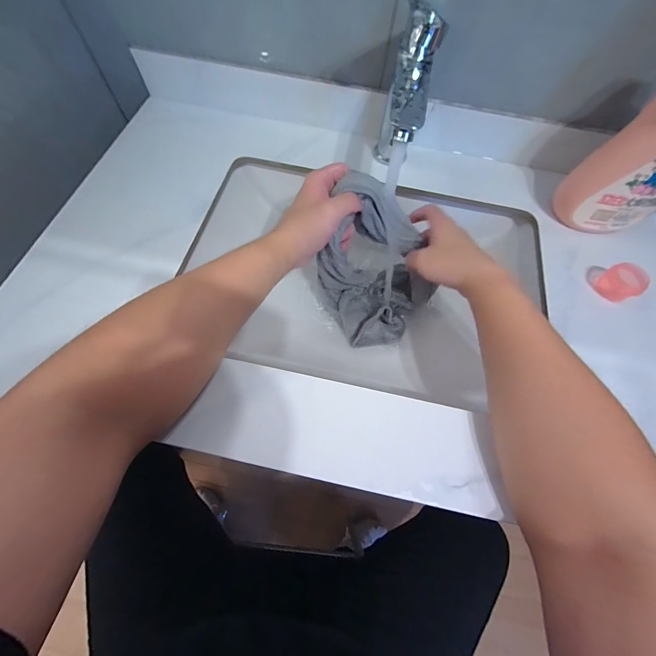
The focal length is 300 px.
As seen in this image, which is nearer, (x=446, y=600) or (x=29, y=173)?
(x=29, y=173)

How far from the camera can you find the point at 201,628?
521 millimetres

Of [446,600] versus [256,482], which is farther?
[256,482]

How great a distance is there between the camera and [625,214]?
379mm

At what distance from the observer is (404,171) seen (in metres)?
0.47

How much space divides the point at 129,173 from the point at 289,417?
1.398 feet

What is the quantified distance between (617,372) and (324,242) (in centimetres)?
35.0

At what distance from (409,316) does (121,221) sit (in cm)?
42.9

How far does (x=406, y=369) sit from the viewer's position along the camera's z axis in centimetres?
42.2

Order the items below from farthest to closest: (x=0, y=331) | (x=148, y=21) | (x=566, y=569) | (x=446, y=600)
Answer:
1. (x=446, y=600)
2. (x=148, y=21)
3. (x=0, y=331)
4. (x=566, y=569)

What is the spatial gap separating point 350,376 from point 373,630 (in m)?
0.52

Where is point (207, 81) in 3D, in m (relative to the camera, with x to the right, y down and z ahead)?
(-0.188, -0.384, 0.466)

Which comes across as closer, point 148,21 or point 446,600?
point 148,21

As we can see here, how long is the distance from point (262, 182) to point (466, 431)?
0.47m

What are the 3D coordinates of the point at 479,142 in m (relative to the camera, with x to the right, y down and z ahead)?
(0.219, -0.270, 0.434)

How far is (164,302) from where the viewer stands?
253mm

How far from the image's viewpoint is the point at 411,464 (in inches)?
11.34

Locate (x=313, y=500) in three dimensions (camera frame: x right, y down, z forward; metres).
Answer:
(-0.046, 0.551, 0.952)

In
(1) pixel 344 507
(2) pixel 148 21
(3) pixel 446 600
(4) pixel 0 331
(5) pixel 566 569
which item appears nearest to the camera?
(5) pixel 566 569

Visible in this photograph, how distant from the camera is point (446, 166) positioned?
0.46 m

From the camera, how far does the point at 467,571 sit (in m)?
0.57

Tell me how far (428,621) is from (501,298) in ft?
2.02

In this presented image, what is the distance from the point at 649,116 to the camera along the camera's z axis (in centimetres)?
30.6
